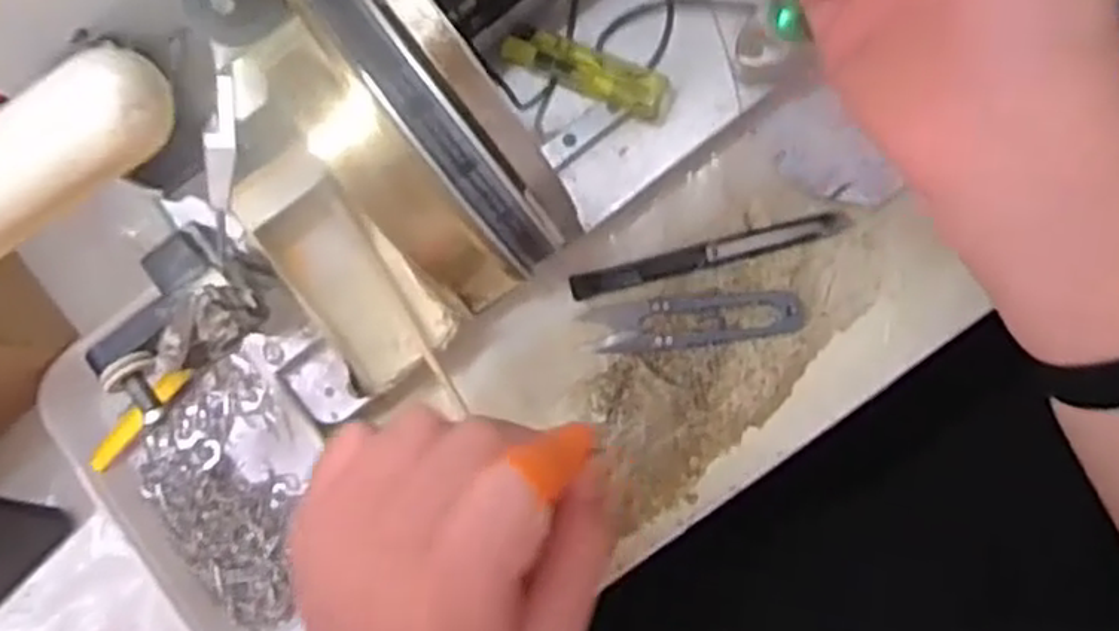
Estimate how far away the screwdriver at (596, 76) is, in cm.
43.9
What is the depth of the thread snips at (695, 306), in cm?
44.6
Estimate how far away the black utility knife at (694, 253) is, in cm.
45.1
